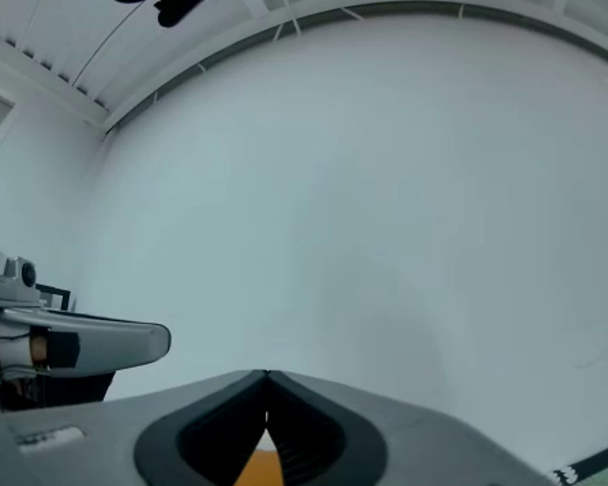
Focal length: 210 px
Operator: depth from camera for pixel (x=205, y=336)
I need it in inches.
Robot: 21 in.
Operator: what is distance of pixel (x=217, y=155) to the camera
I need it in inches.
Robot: Maybe 31 in.
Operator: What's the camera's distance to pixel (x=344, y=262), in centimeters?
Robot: Maybe 51 cm.
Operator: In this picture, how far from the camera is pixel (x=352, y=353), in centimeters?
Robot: It's roughly 43 cm from the lens.
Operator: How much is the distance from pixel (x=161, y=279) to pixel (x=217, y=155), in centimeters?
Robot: roughly 56 cm
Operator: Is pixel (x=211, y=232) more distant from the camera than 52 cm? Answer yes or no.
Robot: Yes.
